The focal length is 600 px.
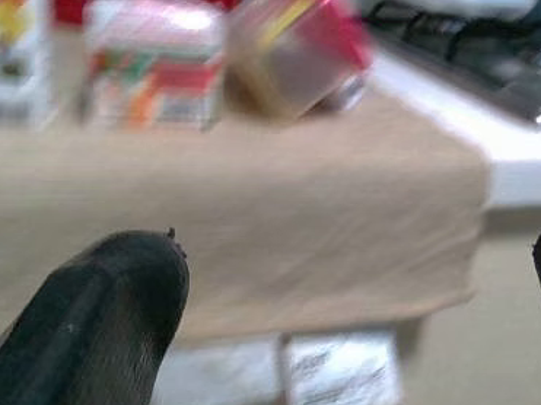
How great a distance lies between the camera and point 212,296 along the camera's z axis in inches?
12.72

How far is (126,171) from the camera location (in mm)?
289

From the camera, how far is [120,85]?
0.321 m

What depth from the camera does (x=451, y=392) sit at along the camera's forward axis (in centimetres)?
47.2

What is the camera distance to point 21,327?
69 mm

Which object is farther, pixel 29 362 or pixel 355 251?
pixel 355 251

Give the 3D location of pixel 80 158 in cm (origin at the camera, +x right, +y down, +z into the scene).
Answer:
(-9.0, -2.1, 29.3)

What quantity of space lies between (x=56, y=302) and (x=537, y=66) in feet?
1.866

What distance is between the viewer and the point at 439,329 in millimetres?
434

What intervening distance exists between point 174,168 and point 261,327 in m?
0.105

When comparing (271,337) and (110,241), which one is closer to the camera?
(110,241)

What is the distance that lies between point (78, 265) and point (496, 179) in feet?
1.099

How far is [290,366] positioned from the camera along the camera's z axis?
0.352 metres

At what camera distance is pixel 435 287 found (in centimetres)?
37.1

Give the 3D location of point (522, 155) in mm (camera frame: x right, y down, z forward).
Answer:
(165, -30, 377)

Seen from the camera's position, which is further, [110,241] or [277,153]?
[277,153]

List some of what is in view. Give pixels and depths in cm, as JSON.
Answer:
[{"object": "flat white-and-red packet", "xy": [153, 59], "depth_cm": 31.7}, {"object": "tilted red-lidded plastic box", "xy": [295, 44], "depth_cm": 34.4}]

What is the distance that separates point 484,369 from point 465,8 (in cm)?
41.0
